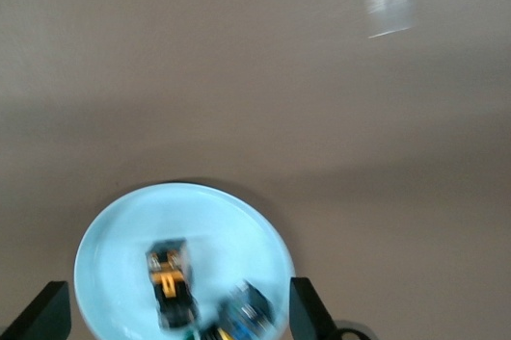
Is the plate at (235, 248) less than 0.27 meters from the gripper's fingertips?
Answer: Yes
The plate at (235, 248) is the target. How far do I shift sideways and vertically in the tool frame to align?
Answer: Right: 0.036 meters, then down: 0.038 meters
